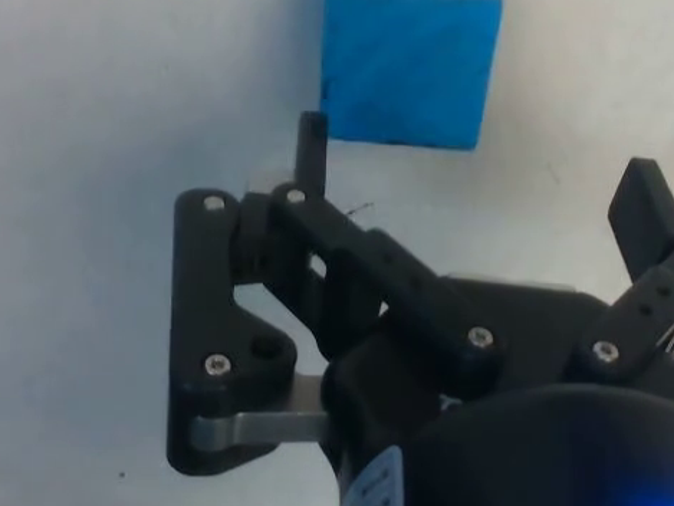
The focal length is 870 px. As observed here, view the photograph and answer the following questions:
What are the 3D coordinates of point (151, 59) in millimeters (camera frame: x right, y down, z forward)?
(-65, -68, 312)

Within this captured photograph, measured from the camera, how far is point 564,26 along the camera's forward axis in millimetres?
296

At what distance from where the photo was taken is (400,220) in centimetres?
35.2

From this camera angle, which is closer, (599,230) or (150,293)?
(599,230)

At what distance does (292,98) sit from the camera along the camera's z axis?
319 millimetres

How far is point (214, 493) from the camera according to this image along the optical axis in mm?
478

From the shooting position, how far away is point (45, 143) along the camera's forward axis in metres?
0.337

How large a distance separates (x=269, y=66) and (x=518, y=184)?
0.105 metres

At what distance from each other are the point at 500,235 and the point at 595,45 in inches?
3.39

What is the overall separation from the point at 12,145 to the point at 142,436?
0.175 metres

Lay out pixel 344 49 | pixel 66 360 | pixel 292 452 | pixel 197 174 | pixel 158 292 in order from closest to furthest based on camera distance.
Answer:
pixel 344 49, pixel 197 174, pixel 158 292, pixel 66 360, pixel 292 452

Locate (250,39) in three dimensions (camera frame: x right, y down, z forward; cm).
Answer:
(-3.0, -7.3, 30.5)

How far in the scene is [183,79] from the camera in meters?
0.316

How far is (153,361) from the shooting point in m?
0.413

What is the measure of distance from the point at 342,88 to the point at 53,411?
0.875 feet

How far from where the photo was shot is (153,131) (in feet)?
1.085

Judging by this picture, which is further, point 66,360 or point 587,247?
point 66,360

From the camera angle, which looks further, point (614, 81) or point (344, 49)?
point (614, 81)

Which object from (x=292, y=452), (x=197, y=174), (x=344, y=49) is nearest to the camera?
(x=344, y=49)

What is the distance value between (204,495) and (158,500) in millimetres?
27

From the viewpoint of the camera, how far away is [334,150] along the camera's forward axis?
332 millimetres

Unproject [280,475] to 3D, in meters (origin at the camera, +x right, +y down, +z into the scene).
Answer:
(-0.030, 0.118, 0.465)

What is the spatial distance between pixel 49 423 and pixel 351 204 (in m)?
0.207
